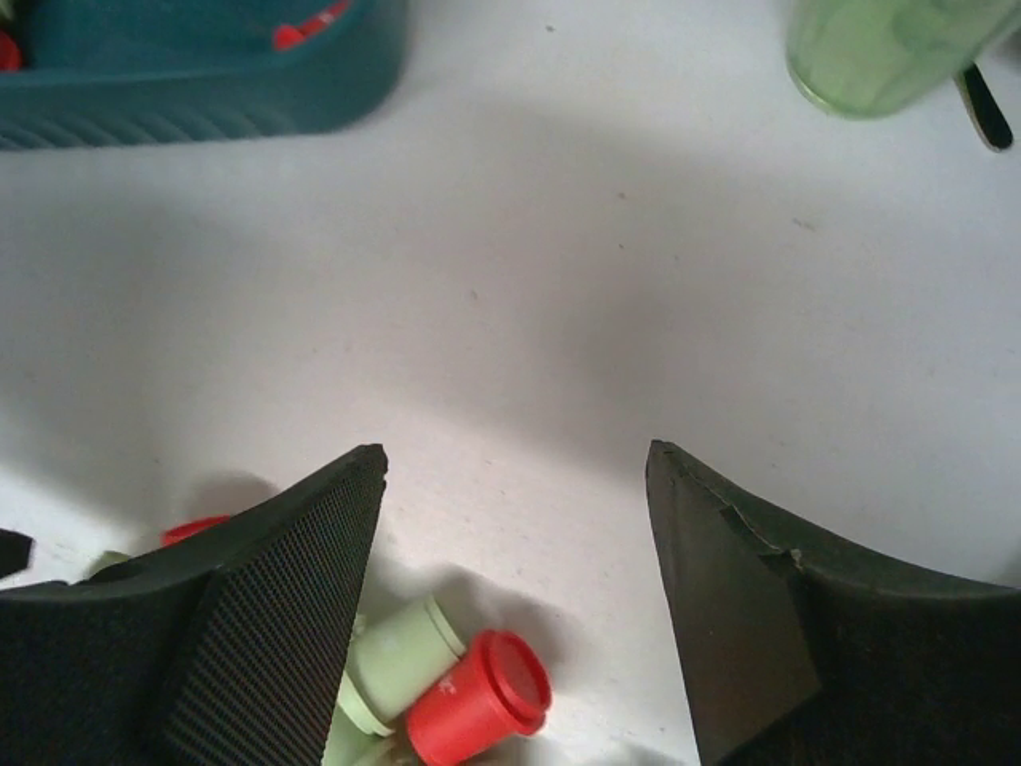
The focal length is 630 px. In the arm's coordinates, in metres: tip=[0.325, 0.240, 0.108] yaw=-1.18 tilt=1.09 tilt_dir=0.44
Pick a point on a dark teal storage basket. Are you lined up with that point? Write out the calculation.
Dark teal storage basket: pixel (122, 72)
Where the gripper would land if lowered straight down: (525, 484)
Offset right in the picture ≈ -0.130 m
Offset up in the picture ≈ 0.136 m
Picture right, in the arm's axes = (cos(yaw), sin(yaw)) = (cos(-1.18), sin(-1.18)) = (0.381, -0.925)
Picture up, in the arm's axes = (-sin(yaw), cos(yaw)) = (0.925, 0.381)
Move = offset right * picture right + offset up * picture up = -0.130 * (0.381, -0.925) + 0.136 * (0.925, 0.381) = (0.076, 0.172) m
Goal = tip + move = (0.325, 0.240) + (0.076, 0.172) = (0.401, 0.412) m
Length of the move = sqrt(0.076^2 + 0.172^2) = 0.188 m
Lined up (within 0.02 m)? 0.188 >= 0.02, so no
